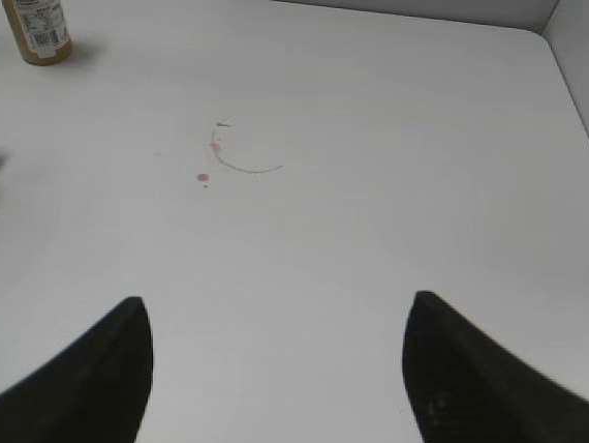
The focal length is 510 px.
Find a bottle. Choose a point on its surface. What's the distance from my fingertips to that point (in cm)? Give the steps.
Where the fingertips would meet: pixel (282, 336), depth ≈ 12.1 cm
Bottle: pixel (38, 23), depth ≈ 48.0 cm
Ahead = object depth - fingertip depth = 48.0 - 12.1 = 35.9 cm
Right of the fingertips ≈ -23.2 cm
Down from the fingertips ≈ -21.9 cm
Straight-line distance = √(ahead² + right² + down²) = √(35.9² + (-23.2)² + (-21.9)²) = 48.0 cm
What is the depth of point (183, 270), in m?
0.38
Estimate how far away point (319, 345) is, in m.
0.35
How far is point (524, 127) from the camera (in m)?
0.51
